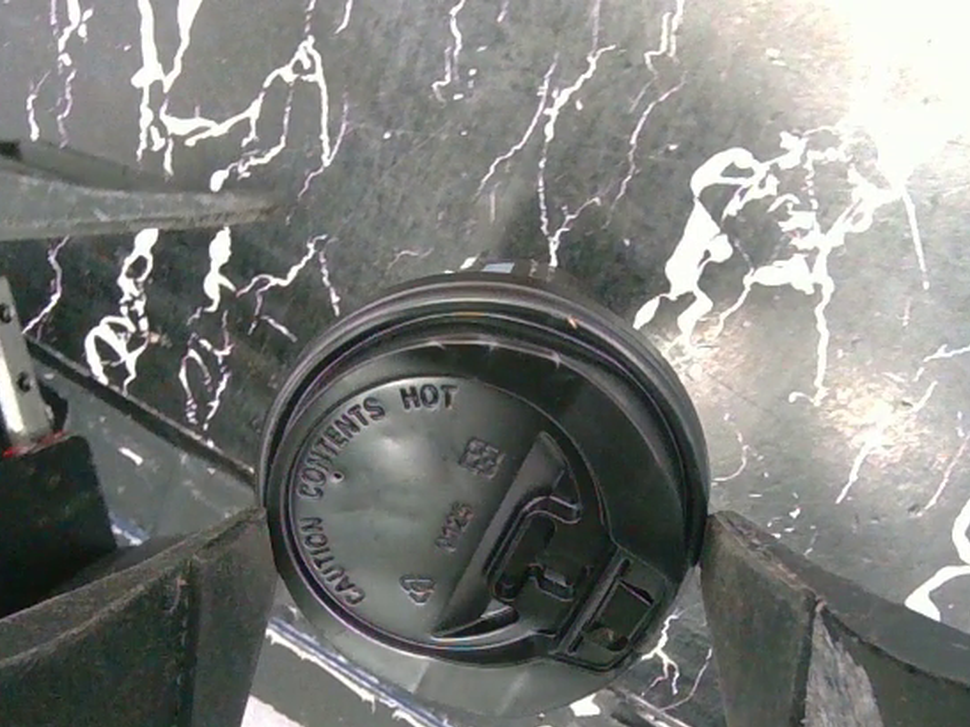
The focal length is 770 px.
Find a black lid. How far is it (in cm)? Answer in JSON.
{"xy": [486, 469], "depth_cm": 13.6}
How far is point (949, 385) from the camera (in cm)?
25.3
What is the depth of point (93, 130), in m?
0.30
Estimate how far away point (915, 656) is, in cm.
7.7
